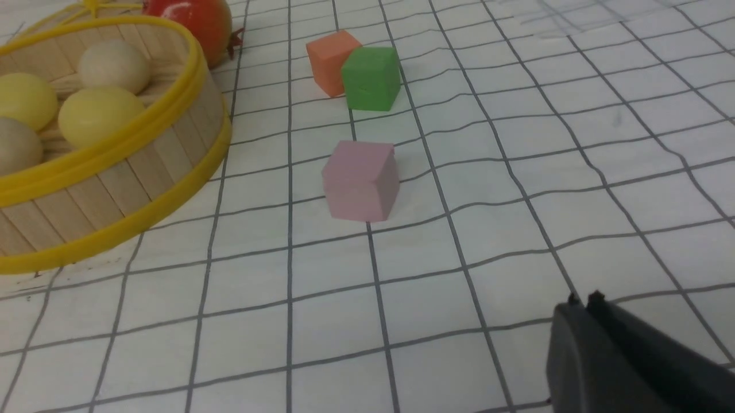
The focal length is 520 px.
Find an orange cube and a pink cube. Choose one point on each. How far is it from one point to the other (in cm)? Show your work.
Orange cube: pixel (330, 49), depth ~ 41.3 cm
Pink cube: pixel (360, 170), depth ~ 30.6 cm
Difference across the image ~ 10.8 cm
Depth difference = 41.3 - 30.6 = 10.7 cm
Total distance = sqrt(difference across the image**2 + depth difference**2) = sqrt(10.8**2 + 10.7**2) = 15.2 cm
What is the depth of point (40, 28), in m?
0.526
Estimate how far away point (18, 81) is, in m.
0.394
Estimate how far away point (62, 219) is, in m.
0.316
